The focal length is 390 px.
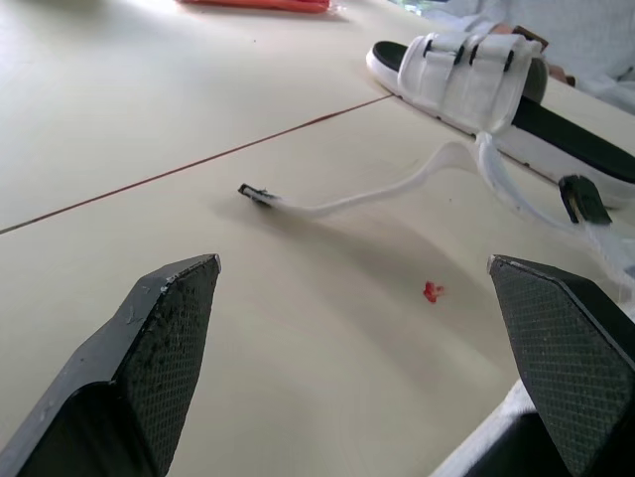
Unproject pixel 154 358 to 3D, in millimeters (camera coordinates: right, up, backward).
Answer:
(-27, -20, -64)

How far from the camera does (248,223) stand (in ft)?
0.603

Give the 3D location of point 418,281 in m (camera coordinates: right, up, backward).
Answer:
(0.048, -0.021, -0.192)

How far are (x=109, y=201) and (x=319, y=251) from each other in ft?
0.305

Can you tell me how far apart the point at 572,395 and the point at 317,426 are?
0.256 ft

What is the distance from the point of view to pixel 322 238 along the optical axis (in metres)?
0.193

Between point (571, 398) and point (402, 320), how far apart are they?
105 mm

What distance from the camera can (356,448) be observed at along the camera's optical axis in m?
0.123

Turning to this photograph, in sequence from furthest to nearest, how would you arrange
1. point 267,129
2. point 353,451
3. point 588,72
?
1. point 588,72
2. point 267,129
3. point 353,451

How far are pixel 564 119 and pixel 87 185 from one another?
38.1cm

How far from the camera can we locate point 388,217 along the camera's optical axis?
220 millimetres

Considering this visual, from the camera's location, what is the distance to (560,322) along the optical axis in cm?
7.2

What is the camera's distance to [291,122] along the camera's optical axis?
10.38 inches

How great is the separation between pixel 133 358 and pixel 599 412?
7.3cm

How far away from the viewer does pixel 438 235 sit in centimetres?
22.1

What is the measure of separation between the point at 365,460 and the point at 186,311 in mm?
82

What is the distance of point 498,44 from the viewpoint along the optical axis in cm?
30.5

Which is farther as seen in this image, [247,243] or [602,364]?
[247,243]

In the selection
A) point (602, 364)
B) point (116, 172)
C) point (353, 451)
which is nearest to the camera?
point (602, 364)

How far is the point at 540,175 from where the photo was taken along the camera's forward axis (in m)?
0.322

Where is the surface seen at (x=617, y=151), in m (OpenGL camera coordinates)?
(0.253, 0.073, -0.328)

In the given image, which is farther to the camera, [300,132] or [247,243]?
[300,132]

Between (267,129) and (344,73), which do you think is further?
(344,73)
